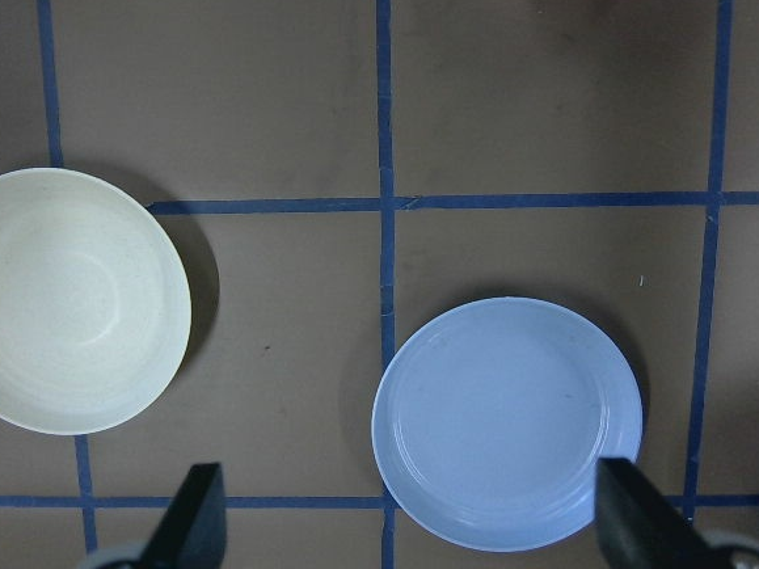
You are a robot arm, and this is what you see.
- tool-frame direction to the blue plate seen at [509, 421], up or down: down
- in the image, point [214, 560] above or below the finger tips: below
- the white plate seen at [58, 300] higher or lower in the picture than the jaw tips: higher
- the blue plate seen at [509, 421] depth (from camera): 48 cm
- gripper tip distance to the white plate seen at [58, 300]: 39 cm
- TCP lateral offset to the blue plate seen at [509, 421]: right by 10 cm
